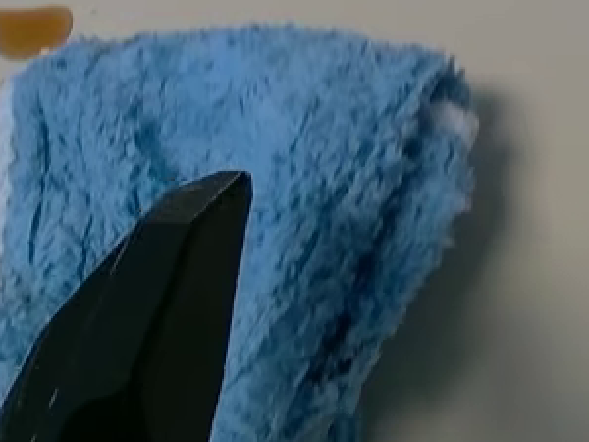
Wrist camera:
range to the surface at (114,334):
8.2 cm
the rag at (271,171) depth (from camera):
15.2 cm
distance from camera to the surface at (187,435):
9.3 cm
